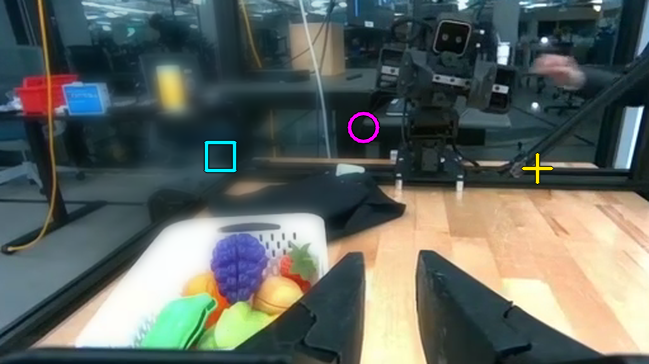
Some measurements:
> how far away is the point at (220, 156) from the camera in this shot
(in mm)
3496 mm
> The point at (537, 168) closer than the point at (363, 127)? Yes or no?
yes
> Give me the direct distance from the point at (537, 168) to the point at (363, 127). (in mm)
465 mm
